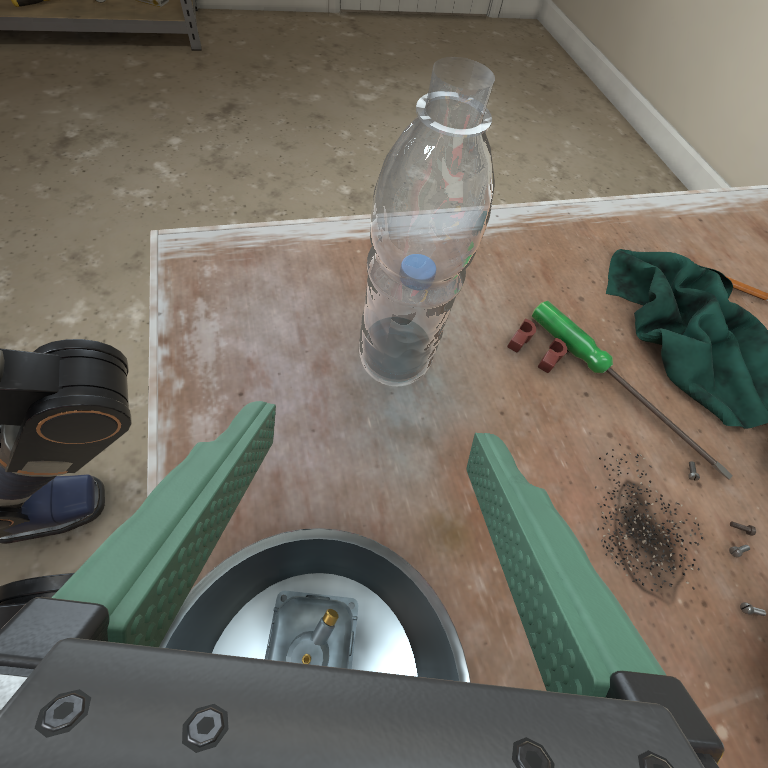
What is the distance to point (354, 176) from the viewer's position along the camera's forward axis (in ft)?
4.77

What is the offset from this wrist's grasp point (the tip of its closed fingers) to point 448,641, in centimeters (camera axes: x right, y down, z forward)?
(3.7, 11.2, 5.2)

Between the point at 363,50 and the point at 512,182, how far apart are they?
3.328 feet

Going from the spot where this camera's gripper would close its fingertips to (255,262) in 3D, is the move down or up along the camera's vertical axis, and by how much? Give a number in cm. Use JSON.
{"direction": "up", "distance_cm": 13.3}

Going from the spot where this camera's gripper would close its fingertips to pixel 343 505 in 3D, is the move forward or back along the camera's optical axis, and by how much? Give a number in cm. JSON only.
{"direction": "forward", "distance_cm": 12.4}

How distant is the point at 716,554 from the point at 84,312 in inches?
50.52

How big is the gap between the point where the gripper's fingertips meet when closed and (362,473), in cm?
14.4

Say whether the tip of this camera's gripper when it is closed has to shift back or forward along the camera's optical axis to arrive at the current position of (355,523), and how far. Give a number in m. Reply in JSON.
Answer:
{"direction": "forward", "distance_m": 0.119}

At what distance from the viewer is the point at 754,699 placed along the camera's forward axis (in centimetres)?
26.1

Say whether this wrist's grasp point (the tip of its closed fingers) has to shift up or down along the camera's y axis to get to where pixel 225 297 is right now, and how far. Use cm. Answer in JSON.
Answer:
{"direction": "up", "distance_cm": 9.6}

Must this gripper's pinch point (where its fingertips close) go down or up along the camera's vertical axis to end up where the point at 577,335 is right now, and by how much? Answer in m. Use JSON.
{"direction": "up", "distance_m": 0.063}

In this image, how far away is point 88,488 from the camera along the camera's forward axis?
0.82 metres

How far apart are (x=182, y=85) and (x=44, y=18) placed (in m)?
0.52

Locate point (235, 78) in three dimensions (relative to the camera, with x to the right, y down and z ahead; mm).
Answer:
(-585, -1203, 1673)

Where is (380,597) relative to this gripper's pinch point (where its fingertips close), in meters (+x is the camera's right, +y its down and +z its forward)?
(0.002, 0.112, 0.097)

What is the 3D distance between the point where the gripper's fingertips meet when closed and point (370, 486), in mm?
143

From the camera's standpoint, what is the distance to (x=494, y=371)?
361mm

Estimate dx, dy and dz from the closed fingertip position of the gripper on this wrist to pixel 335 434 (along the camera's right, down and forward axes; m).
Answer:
(-0.032, 0.017, 0.149)

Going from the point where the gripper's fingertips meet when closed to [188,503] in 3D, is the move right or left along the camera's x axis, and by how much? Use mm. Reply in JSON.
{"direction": "left", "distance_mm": 41}

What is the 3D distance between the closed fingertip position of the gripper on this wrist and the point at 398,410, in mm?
166
